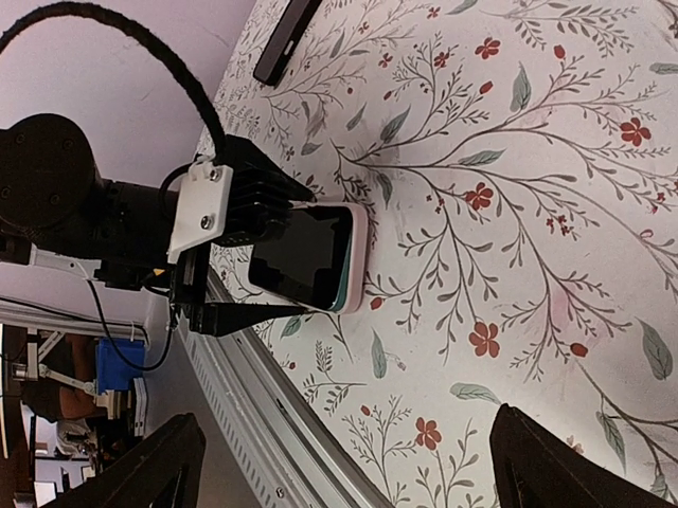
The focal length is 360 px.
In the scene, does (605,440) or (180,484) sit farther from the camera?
(605,440)

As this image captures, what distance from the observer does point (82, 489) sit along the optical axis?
5.0 centimetres

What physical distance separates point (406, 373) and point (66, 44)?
2.496 feet

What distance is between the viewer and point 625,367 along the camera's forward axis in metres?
0.11

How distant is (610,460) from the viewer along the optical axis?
104 millimetres

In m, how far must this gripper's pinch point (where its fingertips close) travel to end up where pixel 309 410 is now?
0.18

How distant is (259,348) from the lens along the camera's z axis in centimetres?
33.0

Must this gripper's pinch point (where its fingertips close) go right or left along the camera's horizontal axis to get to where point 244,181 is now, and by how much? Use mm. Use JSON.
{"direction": "left", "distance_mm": 48}

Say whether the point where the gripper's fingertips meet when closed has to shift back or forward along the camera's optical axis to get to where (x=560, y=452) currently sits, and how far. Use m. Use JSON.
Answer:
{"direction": "back", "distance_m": 0.031}

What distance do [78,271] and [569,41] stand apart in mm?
585

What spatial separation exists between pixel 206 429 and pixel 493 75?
479 millimetres

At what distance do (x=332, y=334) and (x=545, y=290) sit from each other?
15.1cm

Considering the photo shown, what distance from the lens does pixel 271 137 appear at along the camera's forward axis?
1.252 feet

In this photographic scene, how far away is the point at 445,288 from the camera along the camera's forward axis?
18.9cm

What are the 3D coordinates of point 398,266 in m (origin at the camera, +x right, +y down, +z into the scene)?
(0.035, 0.008, 0.216)

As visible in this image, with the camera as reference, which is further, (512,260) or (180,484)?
(512,260)

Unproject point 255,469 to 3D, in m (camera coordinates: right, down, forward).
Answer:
(-0.083, 0.212, 0.303)

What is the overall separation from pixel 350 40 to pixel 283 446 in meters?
0.37

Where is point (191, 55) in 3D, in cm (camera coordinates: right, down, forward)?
(-29.6, -39.0, 60.1)

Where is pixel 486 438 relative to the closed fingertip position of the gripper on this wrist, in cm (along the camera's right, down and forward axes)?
(7.1, 4.0, 5.9)

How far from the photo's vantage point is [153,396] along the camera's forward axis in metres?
0.65

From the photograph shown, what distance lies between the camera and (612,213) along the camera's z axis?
125 mm

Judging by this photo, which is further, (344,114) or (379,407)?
(344,114)

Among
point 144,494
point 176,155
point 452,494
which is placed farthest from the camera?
point 176,155

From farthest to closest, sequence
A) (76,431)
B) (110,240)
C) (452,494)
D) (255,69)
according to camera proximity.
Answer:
(76,431) → (255,69) → (110,240) → (452,494)

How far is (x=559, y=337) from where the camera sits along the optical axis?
0.14 m

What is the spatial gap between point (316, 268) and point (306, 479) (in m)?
0.17
